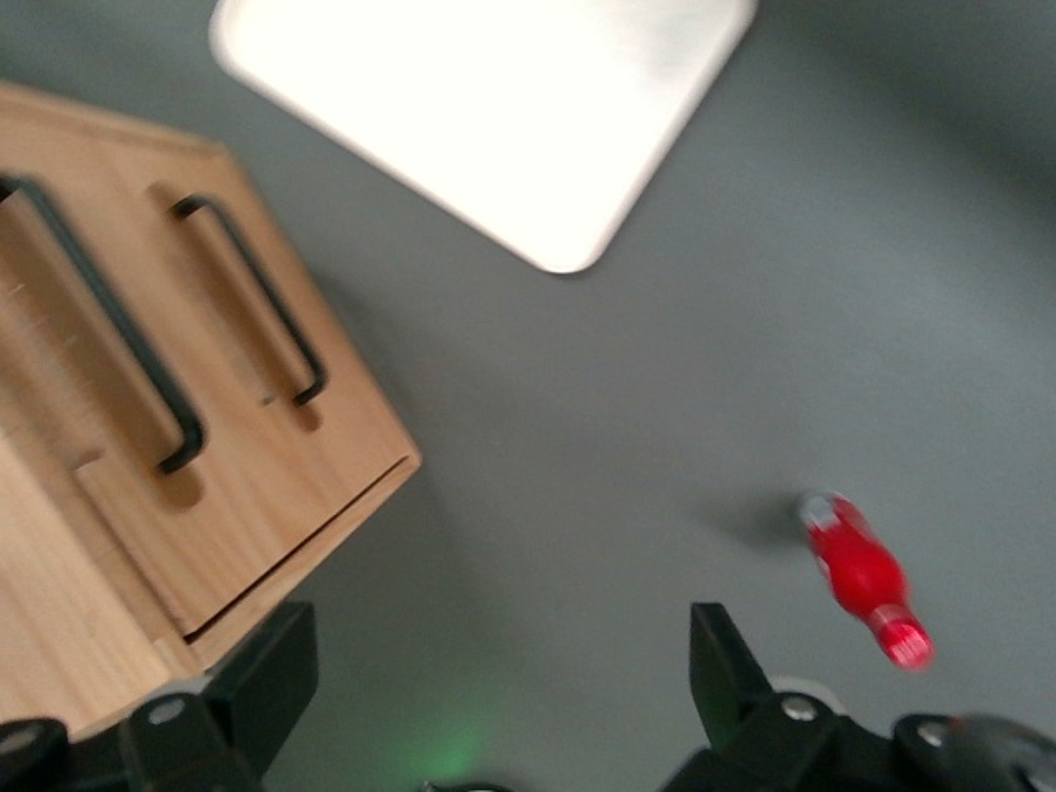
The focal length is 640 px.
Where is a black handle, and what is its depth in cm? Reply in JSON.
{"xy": [170, 391], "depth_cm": 32.3}
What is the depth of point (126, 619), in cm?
27.7
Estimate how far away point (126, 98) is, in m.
0.579
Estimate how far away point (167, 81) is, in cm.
56.9
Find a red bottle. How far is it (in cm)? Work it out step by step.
Position in the image: (863, 573)
Opposite edges: (835, 597), (898, 565)
Size in the image = √((898 - 835)² + (597 - 565)²) = 71 px
True size ≈ 5.2 cm
Depth = focal length · true size / size in the image = 640 · 5.2 / 71 = 46.9 cm
